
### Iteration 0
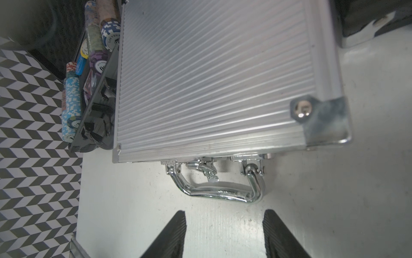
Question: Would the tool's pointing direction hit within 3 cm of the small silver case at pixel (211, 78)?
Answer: No.

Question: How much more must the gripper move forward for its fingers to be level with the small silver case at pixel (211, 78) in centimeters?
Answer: 4


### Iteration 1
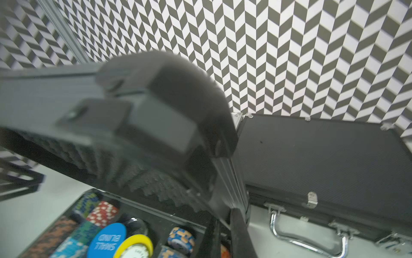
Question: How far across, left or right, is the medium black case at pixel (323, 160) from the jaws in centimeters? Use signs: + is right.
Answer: 21

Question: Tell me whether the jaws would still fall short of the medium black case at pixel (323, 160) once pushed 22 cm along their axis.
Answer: No.

